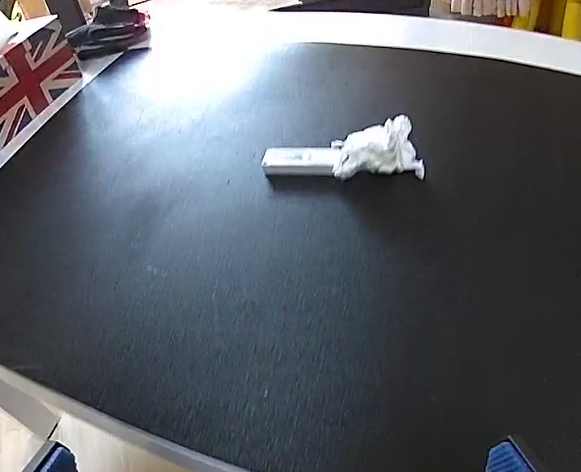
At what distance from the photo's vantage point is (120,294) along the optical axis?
12.56 inches

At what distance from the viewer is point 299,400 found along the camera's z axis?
246mm

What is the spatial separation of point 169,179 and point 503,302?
270 mm

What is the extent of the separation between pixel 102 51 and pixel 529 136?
0.552m

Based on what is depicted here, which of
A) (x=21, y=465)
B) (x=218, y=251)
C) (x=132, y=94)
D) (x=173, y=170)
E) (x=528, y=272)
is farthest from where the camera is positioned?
(x=21, y=465)

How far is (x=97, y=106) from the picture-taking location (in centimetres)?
52.9

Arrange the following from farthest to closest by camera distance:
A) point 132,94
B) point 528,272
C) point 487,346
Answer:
point 132,94 > point 528,272 > point 487,346

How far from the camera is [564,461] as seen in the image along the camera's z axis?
0.647 ft

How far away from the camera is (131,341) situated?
290mm

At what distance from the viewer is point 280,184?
0.370 meters

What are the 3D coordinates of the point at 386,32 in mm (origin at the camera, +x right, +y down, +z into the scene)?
(109, -235, 535)

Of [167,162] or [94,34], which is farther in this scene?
[94,34]

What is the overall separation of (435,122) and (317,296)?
19.8cm

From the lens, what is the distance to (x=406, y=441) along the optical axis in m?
0.221

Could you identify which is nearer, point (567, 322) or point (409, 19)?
point (567, 322)

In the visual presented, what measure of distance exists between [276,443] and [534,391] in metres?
0.135

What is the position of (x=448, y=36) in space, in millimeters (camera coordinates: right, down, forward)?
(176, -230, 516)

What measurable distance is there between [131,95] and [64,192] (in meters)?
0.164

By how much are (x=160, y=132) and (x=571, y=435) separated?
0.412m

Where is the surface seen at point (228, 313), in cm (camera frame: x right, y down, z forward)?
(-3.7, 4.5, 29.3)

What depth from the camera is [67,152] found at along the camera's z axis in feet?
1.546

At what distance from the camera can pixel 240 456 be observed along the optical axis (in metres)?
0.229

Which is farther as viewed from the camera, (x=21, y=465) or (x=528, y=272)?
(x=21, y=465)
